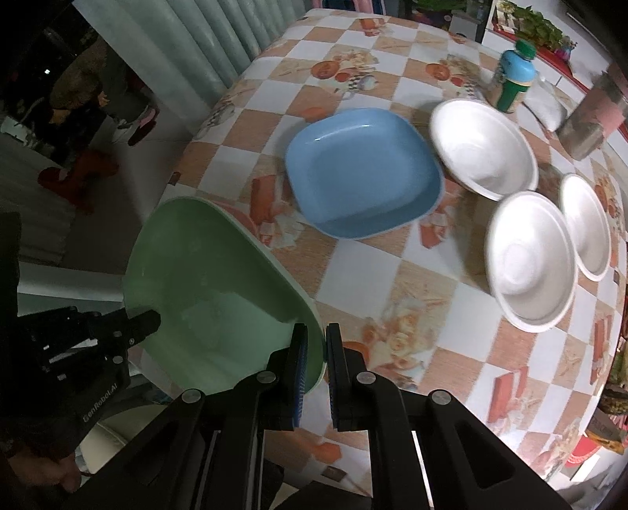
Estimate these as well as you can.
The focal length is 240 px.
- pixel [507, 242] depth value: 7.7 inches.
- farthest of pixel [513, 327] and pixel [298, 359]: Pixel [513, 327].
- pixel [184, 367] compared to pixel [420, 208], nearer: Pixel [184, 367].
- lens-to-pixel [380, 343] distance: 8.3 inches.
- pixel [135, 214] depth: 39.5 inches.
